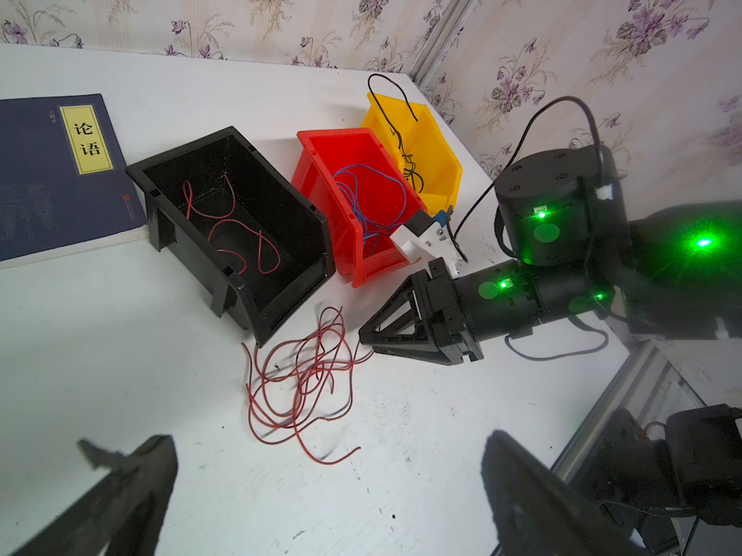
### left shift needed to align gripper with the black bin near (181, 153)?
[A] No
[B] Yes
B

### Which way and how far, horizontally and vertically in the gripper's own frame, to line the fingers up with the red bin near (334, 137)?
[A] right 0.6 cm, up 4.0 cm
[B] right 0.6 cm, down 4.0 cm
A

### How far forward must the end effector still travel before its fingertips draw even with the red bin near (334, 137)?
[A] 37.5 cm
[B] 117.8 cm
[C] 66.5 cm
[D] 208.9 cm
A

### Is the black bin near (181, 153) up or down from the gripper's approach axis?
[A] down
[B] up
B

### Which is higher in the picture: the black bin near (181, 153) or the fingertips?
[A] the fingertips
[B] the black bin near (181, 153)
B

